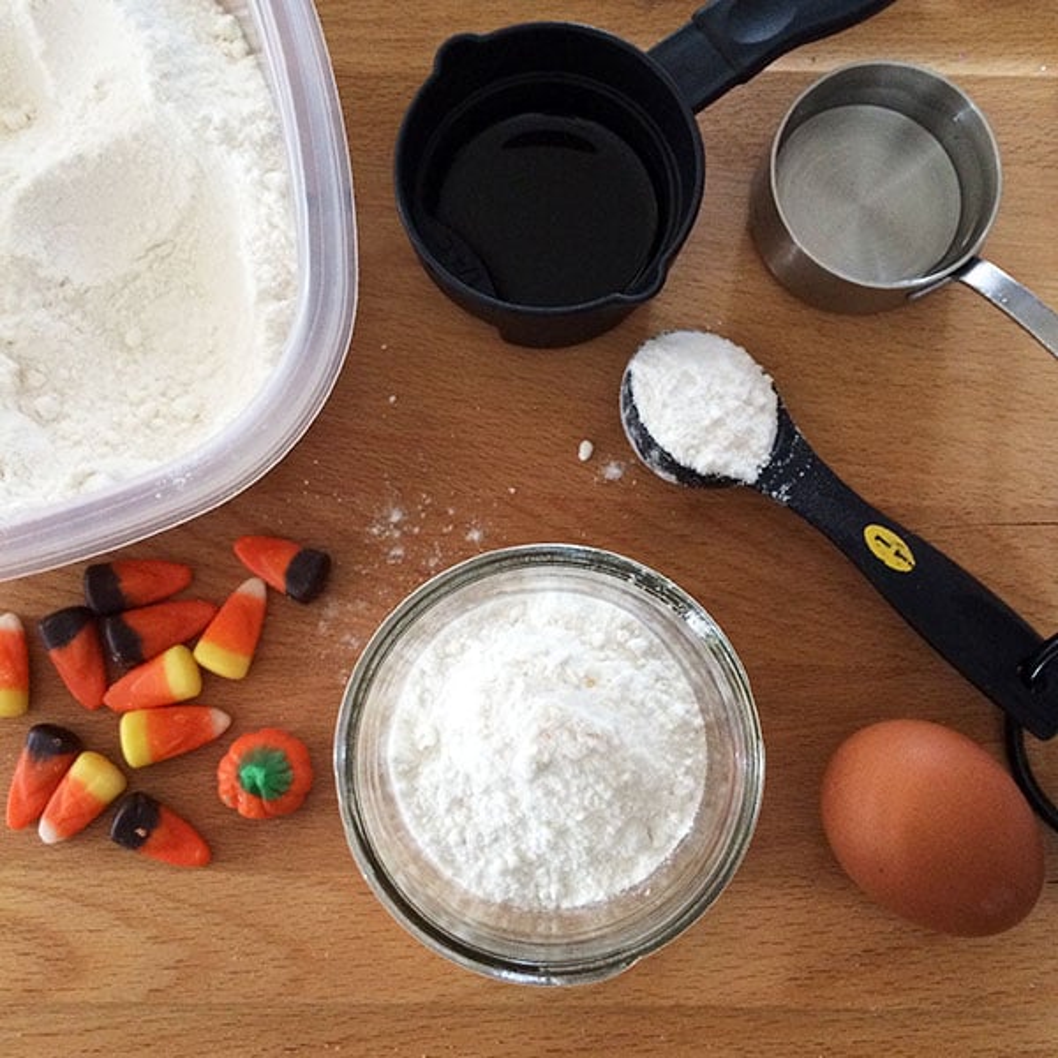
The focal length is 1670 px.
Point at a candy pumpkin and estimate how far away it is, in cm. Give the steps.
Position in the image: (265, 774)
Edge pixels: (219, 796), (307, 753)
Apparent size = sqrt((307 - 219)^2 + (796 - 753)^2) = 98 px
Physical size: about 2.2 cm
Depth = focal length * physical size / apparent size = 1670 * 2.2 / 98 = 37.5 cm
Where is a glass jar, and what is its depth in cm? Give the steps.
Position in the image: (522, 923)
Edge pixels: (491, 976), (618, 556)
Apparent size = sqrt((618 - 491)^2 + (976 - 556)^2) = 439 px
Physical size: about 9.4 cm
Depth = focal length * physical size / apparent size = 1670 * 9.4 / 439 = 35.8 cm
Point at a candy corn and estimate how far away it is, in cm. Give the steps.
Position in the image: (154, 628)
Edge pixels: (106, 646), (216, 607)
Apparent size = sqrt((216 - 106)^2 + (646 - 607)^2) = 117 px
Physical size: about 2.7 cm
Depth = focal length * physical size / apparent size = 1670 * 2.7 / 117 = 38.5 cm
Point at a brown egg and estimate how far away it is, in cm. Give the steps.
Position in the image: (933, 827)
Edge pixels: (840, 746), (1027, 912)
Apparent size = sqrt((1027 - 840)^2 + (912 - 746)^2) = 250 px
Physical size: about 5.4 cm
Depth = focal length * physical size / apparent size = 1670 * 5.4 / 250 = 36.1 cm
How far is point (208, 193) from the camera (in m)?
0.37
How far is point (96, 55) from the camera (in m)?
0.37
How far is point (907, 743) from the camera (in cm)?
36.6
